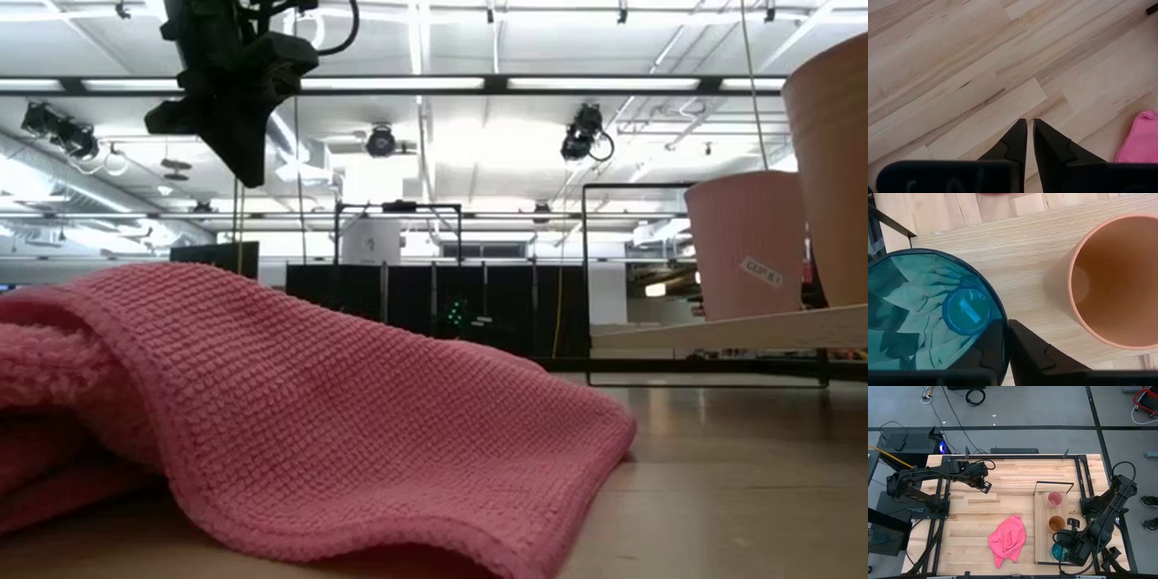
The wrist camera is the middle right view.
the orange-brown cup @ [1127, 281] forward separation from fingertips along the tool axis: 8.0 cm.
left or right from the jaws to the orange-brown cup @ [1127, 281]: Right.
